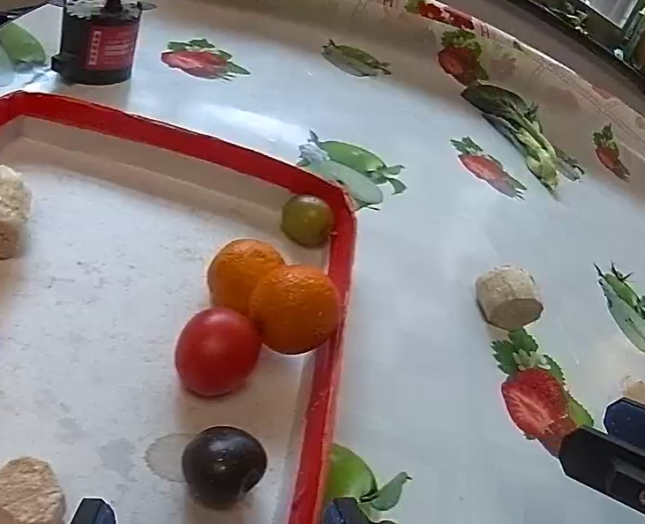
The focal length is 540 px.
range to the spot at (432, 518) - 20.5 centimetres
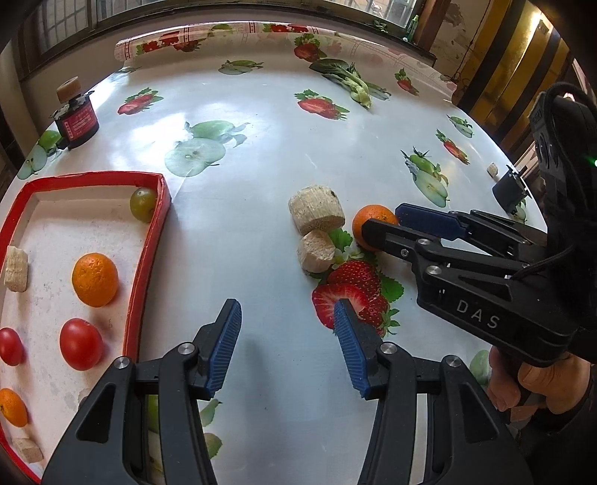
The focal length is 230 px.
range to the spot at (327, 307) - 14.7 centimetres
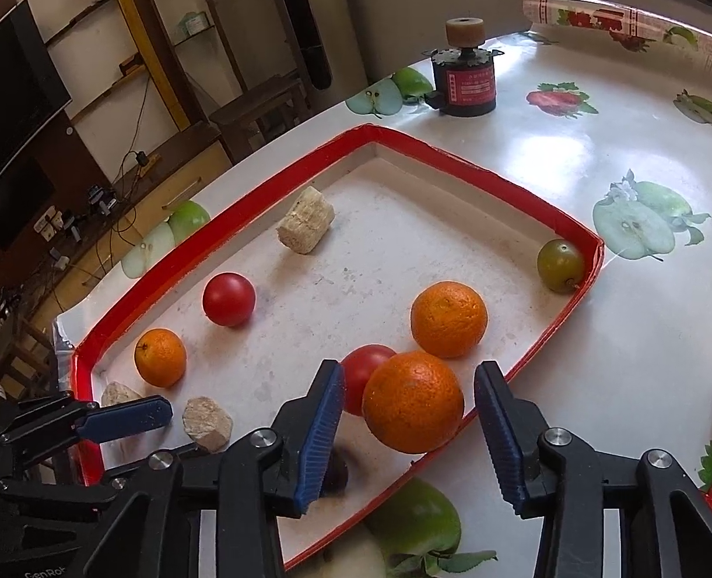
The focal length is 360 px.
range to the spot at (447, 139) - 27.7 centimetres
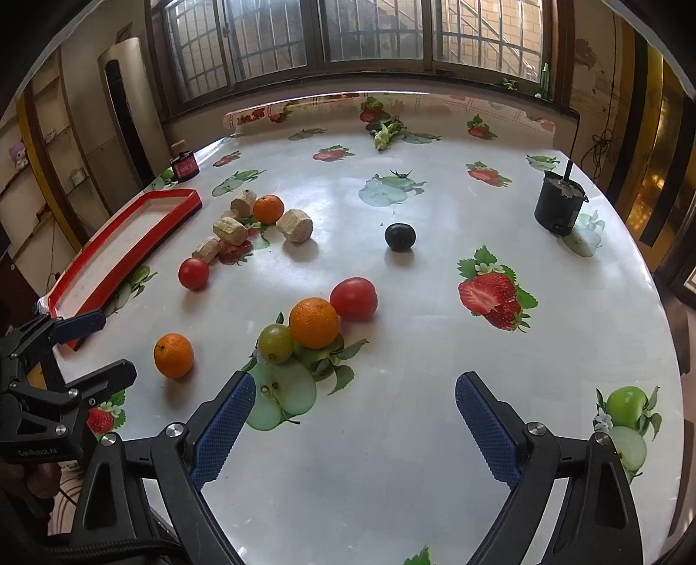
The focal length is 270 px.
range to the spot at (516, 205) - 29.4 centimetres
